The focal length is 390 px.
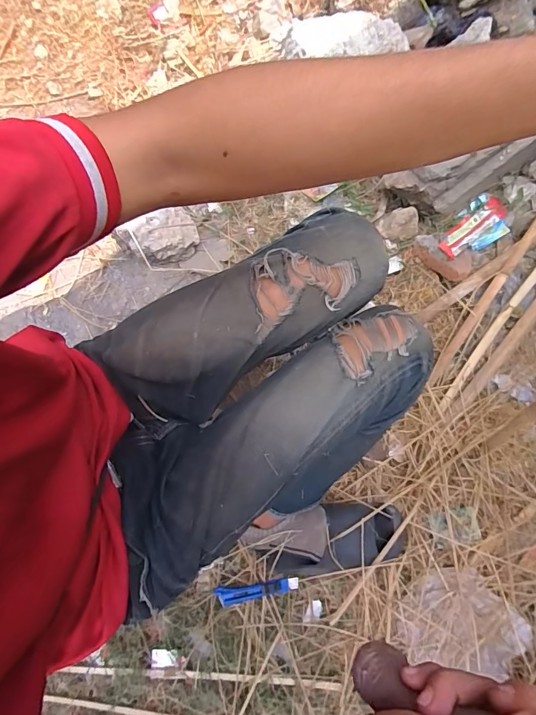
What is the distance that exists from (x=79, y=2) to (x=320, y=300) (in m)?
1.241

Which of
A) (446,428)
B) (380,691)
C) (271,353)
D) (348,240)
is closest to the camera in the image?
(380,691)

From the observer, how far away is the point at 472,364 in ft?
2.821

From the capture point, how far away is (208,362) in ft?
1.605

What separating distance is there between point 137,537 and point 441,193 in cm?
88.3

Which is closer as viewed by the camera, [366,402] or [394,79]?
[394,79]

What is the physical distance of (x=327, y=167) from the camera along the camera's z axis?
249 millimetres

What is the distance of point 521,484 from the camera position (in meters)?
0.792

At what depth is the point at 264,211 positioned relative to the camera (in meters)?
0.975

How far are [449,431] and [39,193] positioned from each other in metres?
0.819

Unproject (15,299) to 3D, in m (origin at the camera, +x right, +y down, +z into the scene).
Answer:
(-0.594, -0.137, 0.920)

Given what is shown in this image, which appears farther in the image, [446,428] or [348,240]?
[446,428]

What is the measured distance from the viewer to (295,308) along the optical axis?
1.505ft

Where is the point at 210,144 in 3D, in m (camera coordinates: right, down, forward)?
(-0.035, -0.131, 0.241)

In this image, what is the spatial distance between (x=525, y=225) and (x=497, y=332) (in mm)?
272

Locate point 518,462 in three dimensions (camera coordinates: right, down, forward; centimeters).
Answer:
(52.1, 21.7, 81.3)

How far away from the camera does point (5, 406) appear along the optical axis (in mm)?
342

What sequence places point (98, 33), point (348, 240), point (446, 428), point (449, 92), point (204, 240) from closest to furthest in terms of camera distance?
point (449, 92)
point (348, 240)
point (446, 428)
point (204, 240)
point (98, 33)

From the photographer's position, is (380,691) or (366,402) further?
(366,402)

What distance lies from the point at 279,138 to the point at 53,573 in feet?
1.236

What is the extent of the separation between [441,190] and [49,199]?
2.808ft

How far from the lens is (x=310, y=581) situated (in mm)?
749

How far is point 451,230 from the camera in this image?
3.033 ft
